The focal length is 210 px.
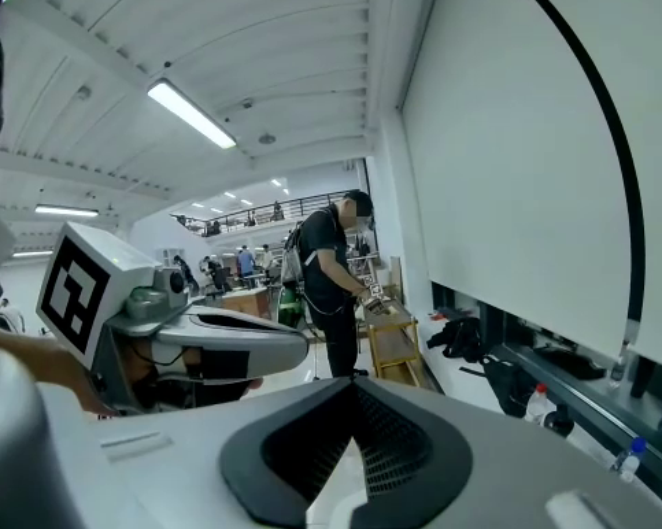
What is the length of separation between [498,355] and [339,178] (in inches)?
170.34

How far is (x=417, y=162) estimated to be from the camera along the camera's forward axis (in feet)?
5.767

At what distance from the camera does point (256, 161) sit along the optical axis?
3274 mm

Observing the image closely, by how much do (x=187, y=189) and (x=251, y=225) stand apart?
5.271 ft

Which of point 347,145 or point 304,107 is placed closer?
point 304,107

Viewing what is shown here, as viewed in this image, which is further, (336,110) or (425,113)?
(336,110)

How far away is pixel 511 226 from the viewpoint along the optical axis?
0.666 m

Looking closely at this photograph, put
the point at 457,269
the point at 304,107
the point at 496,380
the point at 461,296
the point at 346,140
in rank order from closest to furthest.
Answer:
the point at 496,380
the point at 457,269
the point at 461,296
the point at 304,107
the point at 346,140

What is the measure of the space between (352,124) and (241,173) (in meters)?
1.963

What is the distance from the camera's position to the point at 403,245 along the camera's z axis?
1983 millimetres

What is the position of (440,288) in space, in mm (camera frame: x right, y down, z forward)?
(1104, 230, 1906)

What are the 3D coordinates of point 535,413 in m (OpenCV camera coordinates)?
(0.652, 0.473, 0.378)

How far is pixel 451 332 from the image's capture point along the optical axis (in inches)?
48.92

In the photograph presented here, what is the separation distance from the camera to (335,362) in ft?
4.578

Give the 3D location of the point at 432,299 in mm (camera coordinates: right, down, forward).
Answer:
(1031, 347, 1936)

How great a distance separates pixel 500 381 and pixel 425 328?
96.8cm

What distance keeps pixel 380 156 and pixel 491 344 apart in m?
2.379

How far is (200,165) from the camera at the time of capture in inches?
120.21

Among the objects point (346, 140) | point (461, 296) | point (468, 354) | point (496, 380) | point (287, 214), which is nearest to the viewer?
point (496, 380)

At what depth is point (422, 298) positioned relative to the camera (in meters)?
1.963

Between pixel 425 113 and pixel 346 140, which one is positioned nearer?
pixel 425 113

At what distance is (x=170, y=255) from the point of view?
478.1cm

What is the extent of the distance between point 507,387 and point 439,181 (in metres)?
1.366
